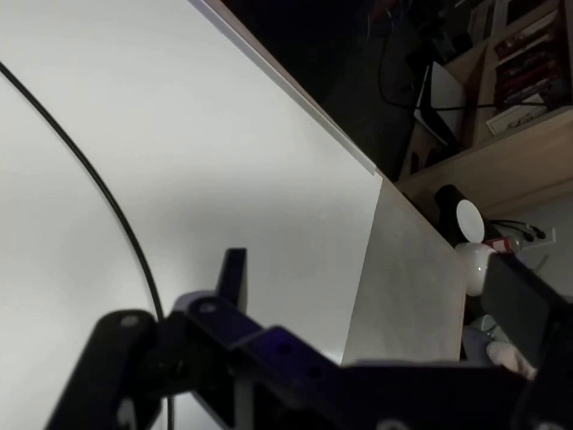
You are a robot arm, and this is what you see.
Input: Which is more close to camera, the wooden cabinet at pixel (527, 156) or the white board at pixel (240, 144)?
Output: I'd say the white board.
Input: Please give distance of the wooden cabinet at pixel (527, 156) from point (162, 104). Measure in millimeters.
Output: Best guess: 2032 mm.
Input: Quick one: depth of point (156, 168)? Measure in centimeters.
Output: Point (156, 168) sits about 30.5 cm away.
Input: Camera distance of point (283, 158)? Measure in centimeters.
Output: 39.3 cm from the camera.
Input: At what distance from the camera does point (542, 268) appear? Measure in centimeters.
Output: 195.3 cm.
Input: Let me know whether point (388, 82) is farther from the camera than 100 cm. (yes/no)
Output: yes
